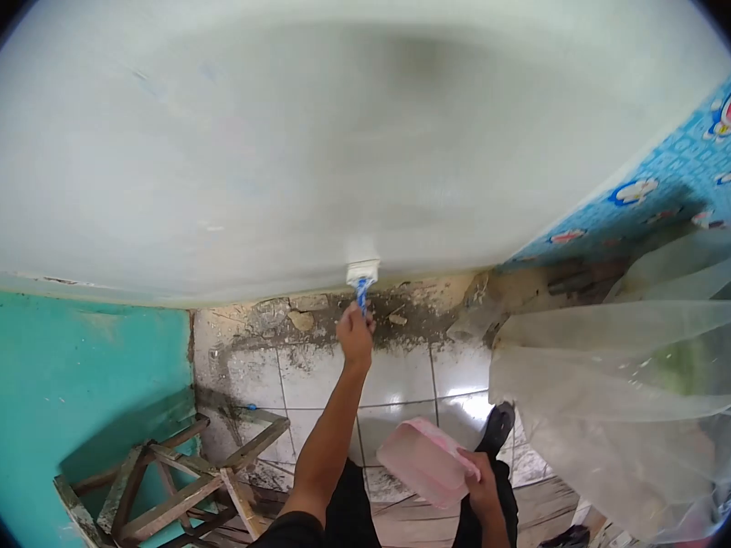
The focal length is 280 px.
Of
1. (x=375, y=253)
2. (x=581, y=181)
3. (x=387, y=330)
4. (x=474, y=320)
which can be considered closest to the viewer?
(x=581, y=181)

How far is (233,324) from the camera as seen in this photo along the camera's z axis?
1.152 m

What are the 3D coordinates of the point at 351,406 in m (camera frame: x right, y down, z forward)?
(-0.025, 0.237, 0.463)

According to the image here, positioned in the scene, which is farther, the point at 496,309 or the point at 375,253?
the point at 496,309

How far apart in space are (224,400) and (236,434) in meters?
0.177

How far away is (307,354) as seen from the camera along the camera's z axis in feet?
3.511

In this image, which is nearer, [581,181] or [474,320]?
[581,181]

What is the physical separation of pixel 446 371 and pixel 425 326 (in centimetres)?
18.5

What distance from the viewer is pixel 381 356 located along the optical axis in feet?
3.337

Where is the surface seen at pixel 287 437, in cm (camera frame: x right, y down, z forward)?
(-33.8, 70.3, 103.2)

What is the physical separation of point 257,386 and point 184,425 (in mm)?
504

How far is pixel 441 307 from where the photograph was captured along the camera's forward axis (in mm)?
1004

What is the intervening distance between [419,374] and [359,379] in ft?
1.860

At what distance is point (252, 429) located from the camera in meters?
1.074

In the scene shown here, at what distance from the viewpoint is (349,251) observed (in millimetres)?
580

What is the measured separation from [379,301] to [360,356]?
566mm

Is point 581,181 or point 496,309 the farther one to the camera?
point 496,309

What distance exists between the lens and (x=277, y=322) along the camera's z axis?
109.5 centimetres

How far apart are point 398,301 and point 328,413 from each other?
628 millimetres

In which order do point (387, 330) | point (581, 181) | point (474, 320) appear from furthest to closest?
point (387, 330)
point (474, 320)
point (581, 181)

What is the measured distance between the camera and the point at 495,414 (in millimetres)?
857

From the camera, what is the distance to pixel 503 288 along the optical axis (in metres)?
0.938

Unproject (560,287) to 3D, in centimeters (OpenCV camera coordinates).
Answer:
(66.9, 4.0, 79.7)
